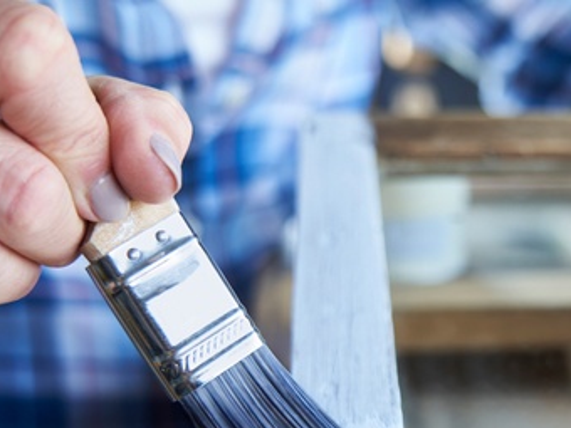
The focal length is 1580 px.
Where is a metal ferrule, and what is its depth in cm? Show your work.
Pixel: (175, 306)
Opposite edges: (130, 240), (222, 371)
Span in the image = √((222 - 130)² + (371 - 240)²) = 160 px
Physical span ≈ 4.2 cm
Depth = focal length × physical span / span in the image = 1580 × 4.2 / 160 = 41.5 cm
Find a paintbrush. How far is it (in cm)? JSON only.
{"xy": [229, 378], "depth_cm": 43.1}
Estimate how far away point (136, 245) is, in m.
0.41
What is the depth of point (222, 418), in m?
0.43
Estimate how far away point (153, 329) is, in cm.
41.5
